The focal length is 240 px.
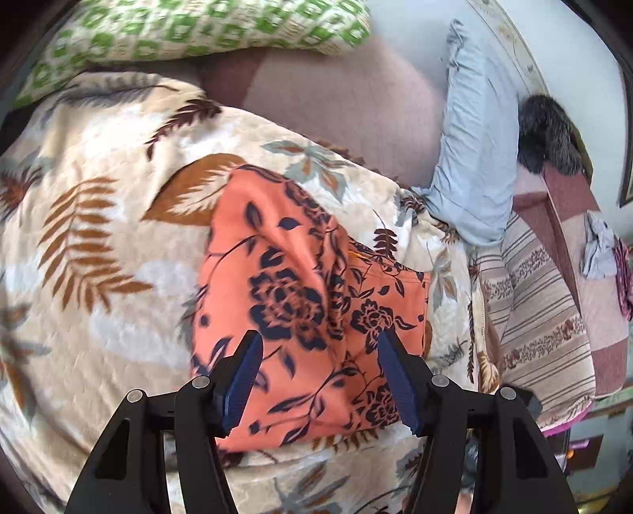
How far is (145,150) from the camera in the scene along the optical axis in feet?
0.765

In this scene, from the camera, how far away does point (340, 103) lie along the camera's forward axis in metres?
0.389

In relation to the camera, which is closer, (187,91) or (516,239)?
(187,91)

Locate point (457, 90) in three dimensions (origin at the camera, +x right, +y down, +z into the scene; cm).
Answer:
(31.7, -40.2, 39.0)

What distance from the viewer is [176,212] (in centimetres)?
24.2

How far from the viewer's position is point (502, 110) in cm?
37.3

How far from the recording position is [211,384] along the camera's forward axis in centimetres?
7.3

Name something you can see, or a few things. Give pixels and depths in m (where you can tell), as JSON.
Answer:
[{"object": "leaf-print blanket", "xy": [99, 245]}, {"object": "green patterned pillow", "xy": [190, 31]}, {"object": "striped blanket", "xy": [542, 316]}, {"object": "mauve cushion", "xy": [336, 106], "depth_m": 0.392}, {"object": "light blue pillow", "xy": [479, 157], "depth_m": 0.438}]

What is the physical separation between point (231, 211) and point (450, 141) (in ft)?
1.670

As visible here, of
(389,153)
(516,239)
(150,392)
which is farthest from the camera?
(516,239)

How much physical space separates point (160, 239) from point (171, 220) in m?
0.025

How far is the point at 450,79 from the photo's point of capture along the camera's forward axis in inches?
15.11

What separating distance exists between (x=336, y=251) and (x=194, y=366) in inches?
6.95

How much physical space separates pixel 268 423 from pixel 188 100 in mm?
389

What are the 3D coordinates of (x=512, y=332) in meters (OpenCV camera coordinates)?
(0.597, 0.203, 0.571)

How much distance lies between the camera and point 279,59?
0.304m

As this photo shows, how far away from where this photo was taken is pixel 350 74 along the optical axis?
1.133ft

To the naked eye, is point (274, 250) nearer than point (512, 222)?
Yes
